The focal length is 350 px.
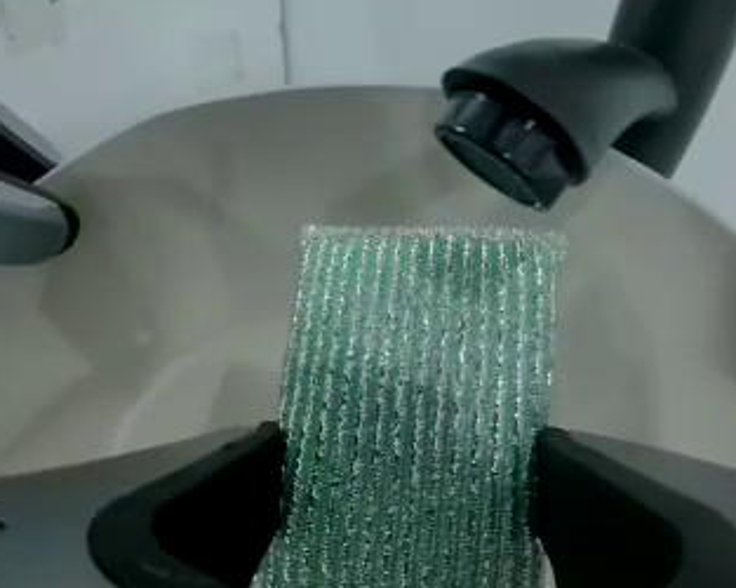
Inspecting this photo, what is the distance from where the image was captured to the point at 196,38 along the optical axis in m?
0.287

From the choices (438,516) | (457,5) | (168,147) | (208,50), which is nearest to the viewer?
(438,516)

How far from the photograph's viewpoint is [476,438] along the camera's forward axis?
0.280 feet

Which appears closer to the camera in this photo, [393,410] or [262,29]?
[393,410]

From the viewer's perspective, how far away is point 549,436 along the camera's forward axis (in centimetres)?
7.9

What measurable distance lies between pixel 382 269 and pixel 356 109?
65mm

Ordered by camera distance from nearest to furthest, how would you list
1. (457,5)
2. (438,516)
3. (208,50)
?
1. (438,516)
2. (457,5)
3. (208,50)

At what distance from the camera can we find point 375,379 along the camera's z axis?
93 mm

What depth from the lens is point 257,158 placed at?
5.43 inches

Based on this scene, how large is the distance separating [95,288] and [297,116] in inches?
4.80

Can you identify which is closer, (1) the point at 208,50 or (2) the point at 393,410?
(2) the point at 393,410

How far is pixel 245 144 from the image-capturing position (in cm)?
13.4

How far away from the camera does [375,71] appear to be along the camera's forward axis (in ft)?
1.013

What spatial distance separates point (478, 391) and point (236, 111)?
132 millimetres

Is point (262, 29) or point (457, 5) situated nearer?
point (457, 5)

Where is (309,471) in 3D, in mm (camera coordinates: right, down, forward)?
(-16, 47, 90)

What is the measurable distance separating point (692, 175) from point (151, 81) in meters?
0.448

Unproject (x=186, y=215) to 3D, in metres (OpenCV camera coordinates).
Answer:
(-0.082, -0.034, 0.150)

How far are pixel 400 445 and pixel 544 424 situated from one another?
0.123ft

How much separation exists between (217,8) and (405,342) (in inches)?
15.25

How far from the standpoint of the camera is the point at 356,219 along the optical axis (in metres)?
0.147

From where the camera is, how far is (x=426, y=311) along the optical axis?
0.095 metres

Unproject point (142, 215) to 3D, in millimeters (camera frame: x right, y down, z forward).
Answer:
(-102, -33, 145)
